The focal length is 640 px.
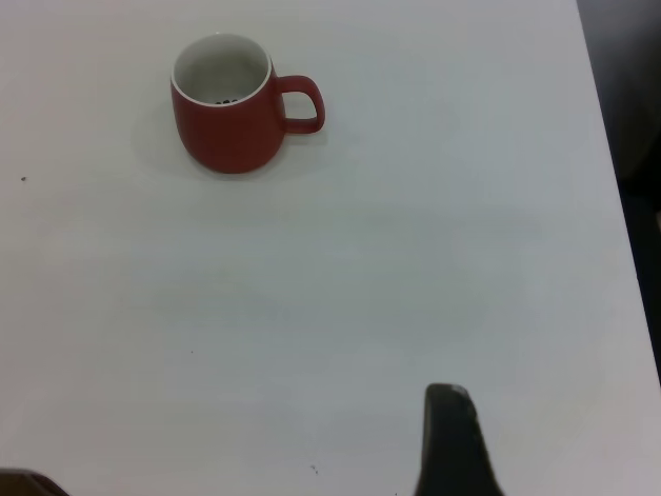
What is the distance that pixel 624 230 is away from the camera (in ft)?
1.771

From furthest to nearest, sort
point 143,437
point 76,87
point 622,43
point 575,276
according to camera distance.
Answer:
point 622,43 → point 76,87 → point 575,276 → point 143,437

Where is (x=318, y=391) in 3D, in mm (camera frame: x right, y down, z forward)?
(-9, 105, 468)

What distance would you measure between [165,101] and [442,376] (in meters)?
0.352

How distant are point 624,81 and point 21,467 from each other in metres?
0.966

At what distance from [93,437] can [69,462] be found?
0.021m

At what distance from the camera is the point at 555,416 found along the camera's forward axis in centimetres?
46.3

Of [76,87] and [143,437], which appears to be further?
[76,87]

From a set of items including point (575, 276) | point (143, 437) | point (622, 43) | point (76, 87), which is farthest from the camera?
point (622, 43)

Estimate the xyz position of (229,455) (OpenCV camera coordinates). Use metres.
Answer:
(-0.070, 0.144, 0.445)

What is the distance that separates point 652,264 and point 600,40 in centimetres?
36.6

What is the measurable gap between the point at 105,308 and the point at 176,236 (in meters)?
0.079

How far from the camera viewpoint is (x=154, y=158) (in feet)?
1.855

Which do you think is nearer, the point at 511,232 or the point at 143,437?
the point at 143,437

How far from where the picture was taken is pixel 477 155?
0.575m

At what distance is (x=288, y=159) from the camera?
568 millimetres

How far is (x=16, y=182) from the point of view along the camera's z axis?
551 millimetres

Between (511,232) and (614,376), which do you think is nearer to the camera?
(614,376)

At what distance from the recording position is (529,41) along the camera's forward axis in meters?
0.645

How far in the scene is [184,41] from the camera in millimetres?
634

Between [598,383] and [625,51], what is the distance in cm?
66.9

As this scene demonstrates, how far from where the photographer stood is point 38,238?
0.525 metres

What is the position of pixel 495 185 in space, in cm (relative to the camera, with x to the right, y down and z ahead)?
(14.3, -5.4, 56.0)
